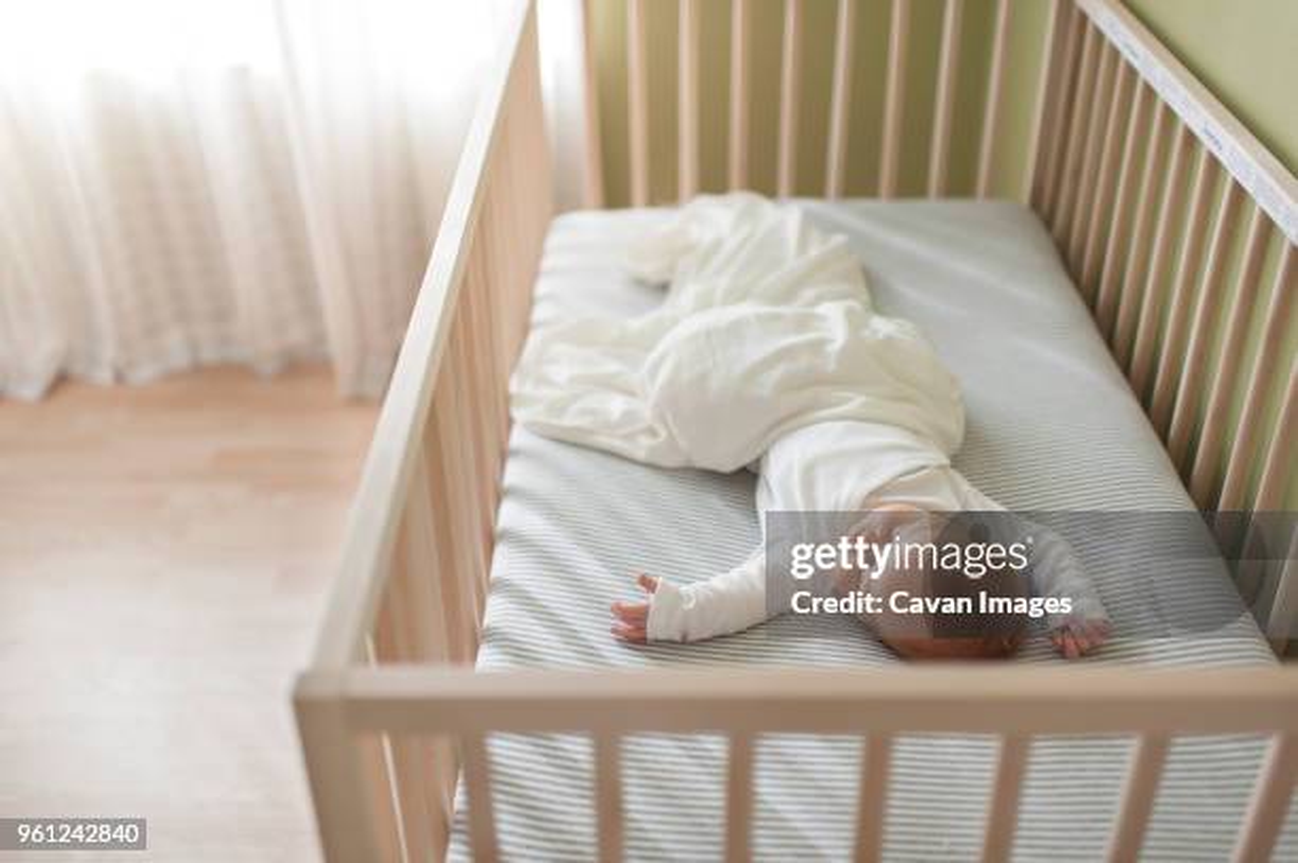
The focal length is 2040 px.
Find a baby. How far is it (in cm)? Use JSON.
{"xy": [893, 512], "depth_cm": 183.9}
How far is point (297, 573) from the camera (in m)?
2.511
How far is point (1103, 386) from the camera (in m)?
2.141
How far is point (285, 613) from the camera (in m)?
2.440
